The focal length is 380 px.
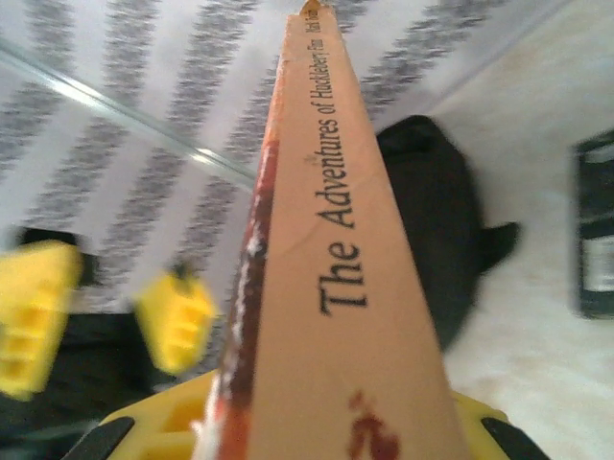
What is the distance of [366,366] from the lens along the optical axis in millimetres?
46

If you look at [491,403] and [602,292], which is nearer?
[602,292]

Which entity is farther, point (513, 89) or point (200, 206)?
point (200, 206)

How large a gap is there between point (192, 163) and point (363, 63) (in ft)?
1.527

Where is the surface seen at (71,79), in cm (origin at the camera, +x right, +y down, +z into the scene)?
(-48.7, -32.1, 77.2)

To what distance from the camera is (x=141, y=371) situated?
22.2cm

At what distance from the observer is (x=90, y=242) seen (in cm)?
72.3

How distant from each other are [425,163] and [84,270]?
0.326 meters

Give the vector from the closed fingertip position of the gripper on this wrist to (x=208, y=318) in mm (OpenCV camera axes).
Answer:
(-61, 16, 136)

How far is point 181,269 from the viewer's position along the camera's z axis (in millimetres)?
227

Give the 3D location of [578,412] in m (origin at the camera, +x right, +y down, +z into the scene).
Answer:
(0.179, 0.118, 0.246)

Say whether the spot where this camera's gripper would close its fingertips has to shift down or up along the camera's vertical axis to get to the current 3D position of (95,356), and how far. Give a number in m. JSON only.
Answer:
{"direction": "down", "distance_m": 0.034}

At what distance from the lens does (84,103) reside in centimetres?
79.3

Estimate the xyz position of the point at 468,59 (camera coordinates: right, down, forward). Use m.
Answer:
(0.235, -0.254, 0.546)

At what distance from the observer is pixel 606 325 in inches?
9.99

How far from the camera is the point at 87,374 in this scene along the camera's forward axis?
0.201 metres

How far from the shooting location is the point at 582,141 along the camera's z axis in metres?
0.310

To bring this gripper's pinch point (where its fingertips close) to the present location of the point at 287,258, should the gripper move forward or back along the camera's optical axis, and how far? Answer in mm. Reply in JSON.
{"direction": "back", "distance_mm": 36}

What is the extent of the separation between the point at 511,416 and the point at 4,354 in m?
0.320

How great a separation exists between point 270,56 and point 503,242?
477mm

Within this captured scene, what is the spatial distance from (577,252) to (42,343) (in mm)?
334

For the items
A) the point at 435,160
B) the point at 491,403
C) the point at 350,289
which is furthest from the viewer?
the point at 435,160

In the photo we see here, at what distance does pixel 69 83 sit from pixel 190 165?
287mm

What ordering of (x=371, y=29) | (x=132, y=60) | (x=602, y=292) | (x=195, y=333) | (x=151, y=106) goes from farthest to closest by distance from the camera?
(x=151, y=106), (x=132, y=60), (x=371, y=29), (x=602, y=292), (x=195, y=333)

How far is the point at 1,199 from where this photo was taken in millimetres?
671

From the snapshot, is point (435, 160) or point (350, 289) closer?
point (350, 289)

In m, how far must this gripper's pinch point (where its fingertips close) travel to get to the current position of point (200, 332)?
0.152
